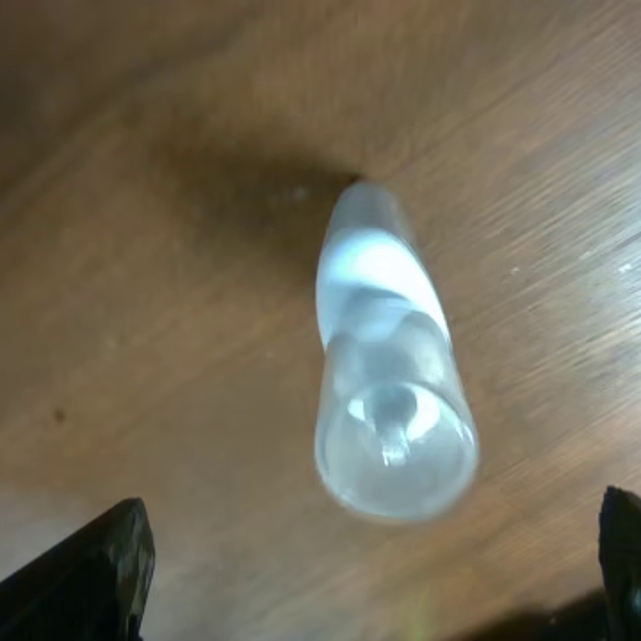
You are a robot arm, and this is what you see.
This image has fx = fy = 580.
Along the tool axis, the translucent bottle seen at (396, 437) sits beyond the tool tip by 3.2 cm.
